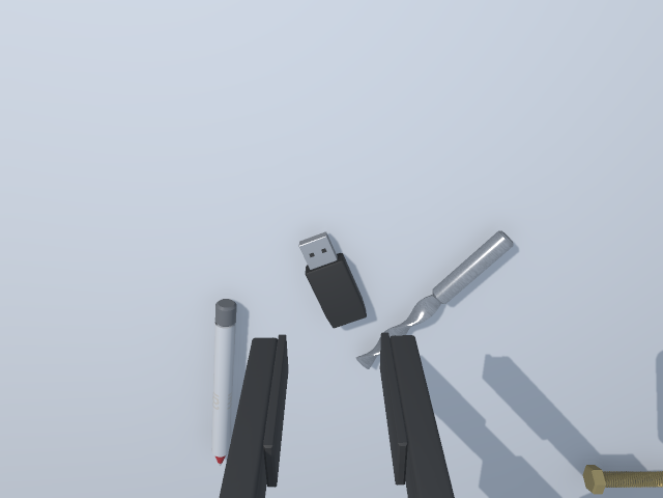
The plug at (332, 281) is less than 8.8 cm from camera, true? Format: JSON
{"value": false}
